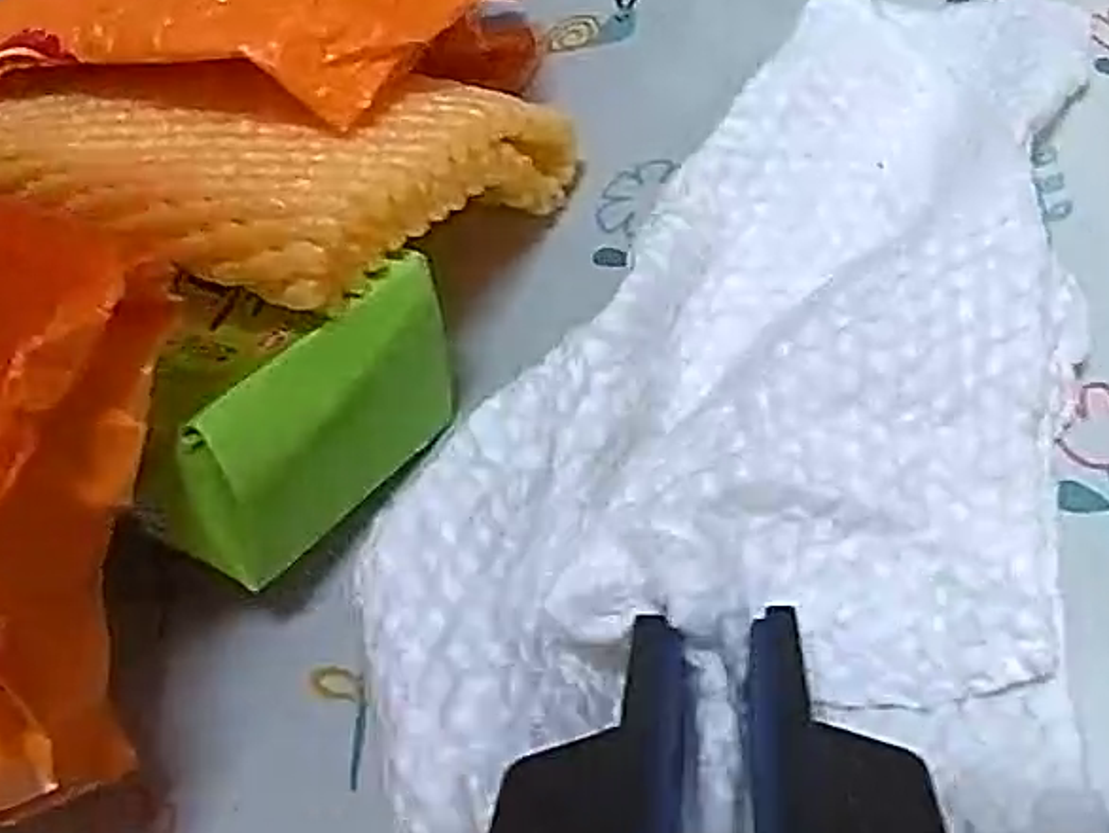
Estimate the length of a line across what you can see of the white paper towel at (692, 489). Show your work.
Actual size ≈ 8.1 cm
Opposite edges: (398, 495), (1051, 482)
Size in pixels = √((1051 - 398)² + (495 - 482)²) = 653 px
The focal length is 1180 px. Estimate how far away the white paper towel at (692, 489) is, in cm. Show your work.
Depth = focal length × actual size / size in pixels = 1180 × 8.1 / 653 = 14.6 cm
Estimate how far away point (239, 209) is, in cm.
14.1
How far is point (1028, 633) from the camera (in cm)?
12.3
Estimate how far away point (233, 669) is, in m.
0.14
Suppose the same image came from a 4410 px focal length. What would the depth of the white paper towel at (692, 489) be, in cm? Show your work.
Depth = focal length × actual size / size in pixels = 4410 × 8.1 / 653 = 54.7 cm
